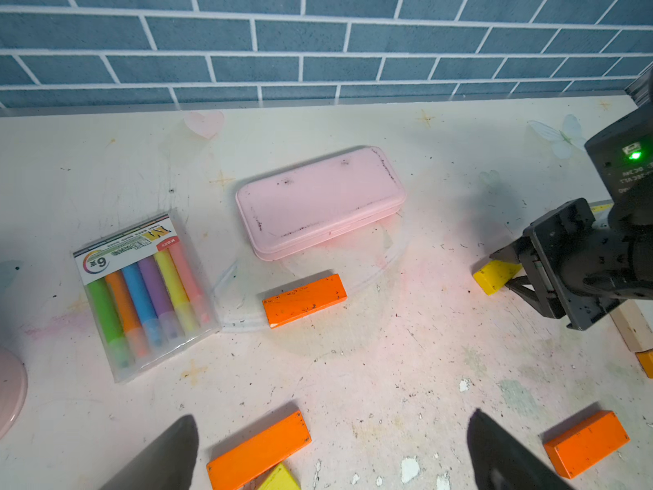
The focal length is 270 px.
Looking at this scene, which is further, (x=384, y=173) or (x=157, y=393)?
(x=384, y=173)

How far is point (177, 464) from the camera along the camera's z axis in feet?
0.253

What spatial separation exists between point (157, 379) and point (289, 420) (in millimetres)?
132

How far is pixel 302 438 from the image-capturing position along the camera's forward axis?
0.802ft

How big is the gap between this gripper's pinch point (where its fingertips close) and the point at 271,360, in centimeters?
20.4

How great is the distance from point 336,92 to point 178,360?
1.373 ft

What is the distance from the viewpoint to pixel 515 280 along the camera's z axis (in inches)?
12.23

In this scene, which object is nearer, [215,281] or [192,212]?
[215,281]

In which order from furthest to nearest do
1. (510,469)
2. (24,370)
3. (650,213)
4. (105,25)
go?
(105,25) > (24,370) > (650,213) > (510,469)

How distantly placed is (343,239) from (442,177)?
0.181m

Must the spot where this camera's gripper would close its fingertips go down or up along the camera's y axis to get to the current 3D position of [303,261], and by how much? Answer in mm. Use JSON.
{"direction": "up", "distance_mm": 36}

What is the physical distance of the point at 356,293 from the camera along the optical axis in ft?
1.039

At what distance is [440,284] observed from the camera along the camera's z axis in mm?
332

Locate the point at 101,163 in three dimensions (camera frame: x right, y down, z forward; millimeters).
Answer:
(-276, -93, 351)

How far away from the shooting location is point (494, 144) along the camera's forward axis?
1.443 feet

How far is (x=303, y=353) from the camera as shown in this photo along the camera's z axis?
0.285 meters

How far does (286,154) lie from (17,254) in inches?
12.22

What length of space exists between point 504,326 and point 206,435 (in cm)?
33.9

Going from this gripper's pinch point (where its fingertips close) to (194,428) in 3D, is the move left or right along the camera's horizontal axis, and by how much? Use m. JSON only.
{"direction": "left", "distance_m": 0.045}

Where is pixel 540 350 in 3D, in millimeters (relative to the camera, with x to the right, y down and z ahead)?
(255, 117, 313)

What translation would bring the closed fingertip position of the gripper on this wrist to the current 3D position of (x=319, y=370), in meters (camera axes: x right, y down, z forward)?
(-0.009, 0.067, 0.188)

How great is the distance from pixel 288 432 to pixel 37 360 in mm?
245

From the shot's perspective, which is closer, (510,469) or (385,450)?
(510,469)

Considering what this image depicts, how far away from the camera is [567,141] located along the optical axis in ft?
1.529

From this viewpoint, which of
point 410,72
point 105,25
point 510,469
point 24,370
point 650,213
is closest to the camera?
point 510,469

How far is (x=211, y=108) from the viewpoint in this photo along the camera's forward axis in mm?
421

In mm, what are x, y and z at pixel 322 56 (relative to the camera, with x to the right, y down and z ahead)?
(-5, -250, 406)
